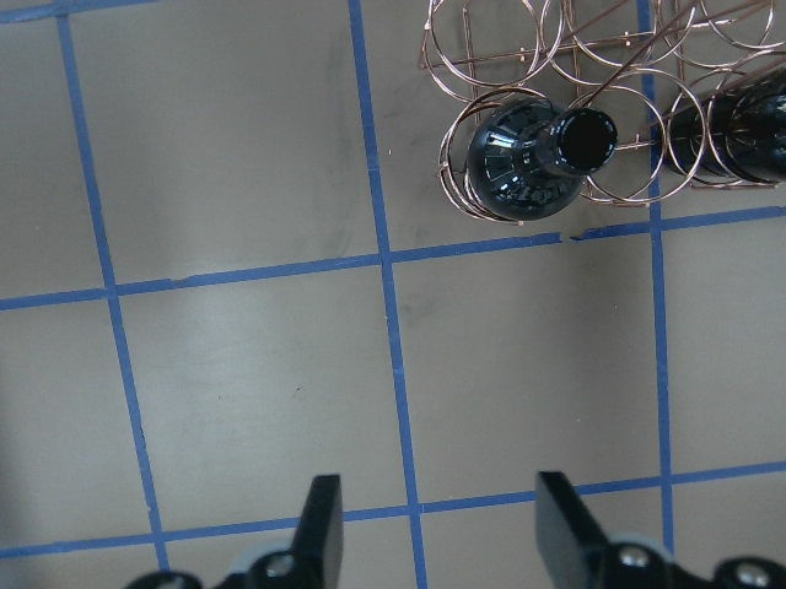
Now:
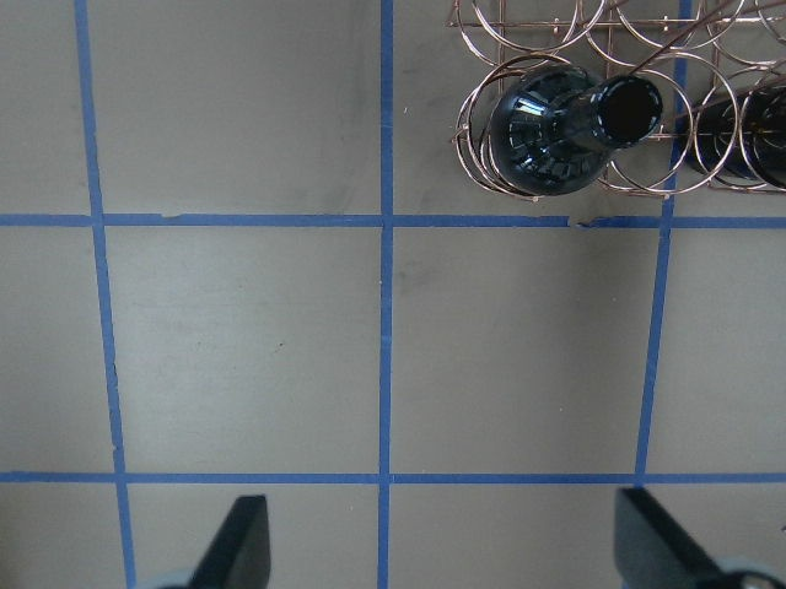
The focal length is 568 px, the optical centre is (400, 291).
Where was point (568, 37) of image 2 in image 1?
[533, 67]
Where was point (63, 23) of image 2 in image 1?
[61, 113]
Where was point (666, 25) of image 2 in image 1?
[628, 40]
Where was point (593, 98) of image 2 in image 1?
[553, 131]
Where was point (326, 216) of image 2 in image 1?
[326, 261]
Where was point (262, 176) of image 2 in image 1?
[261, 230]
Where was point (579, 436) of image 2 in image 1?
[600, 445]
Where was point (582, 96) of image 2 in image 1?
[547, 127]
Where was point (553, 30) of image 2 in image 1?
[520, 59]
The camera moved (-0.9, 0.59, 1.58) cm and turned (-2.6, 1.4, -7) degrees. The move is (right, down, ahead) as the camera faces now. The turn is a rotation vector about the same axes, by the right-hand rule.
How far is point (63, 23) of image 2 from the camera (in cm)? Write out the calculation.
Same point in image 1: (61, 113)
Lens distortion: small
Without the rotation = (61, 113) rotated by (2.6, -1.4, 7) degrees = (63, 39)
Parallax in y = 39 - 23 = 16 px
Pixels from centre = 39 - 291 = -252 px
Depth = (focal length * move down - pixels from centre * move ahead) / parallax = (568 * 0.59 - (-252) * 1.58) / 16 = (335.12 - (-398.16)) / 16 = 733.28 / 16 = 45.8 cm
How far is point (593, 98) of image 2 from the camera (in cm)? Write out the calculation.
Same point in image 1: (553, 131)
Lens distortion: small
Without the rotation = (553, 131) rotated by (2.6, -1.4, 7) degrees = (560, 123)
Parallax in x = 560 - 593 = -33 px
Pixels from centre = 560 - 400 = 160 px
Depth = (focal length * move right - pixels from centre * move ahead) / parallax = (568 * (-0.9) - 160 * 1.58) / (-33) = (-511.2 - 252.8) / (-33) = -764 / (-33) = 23.2 cm
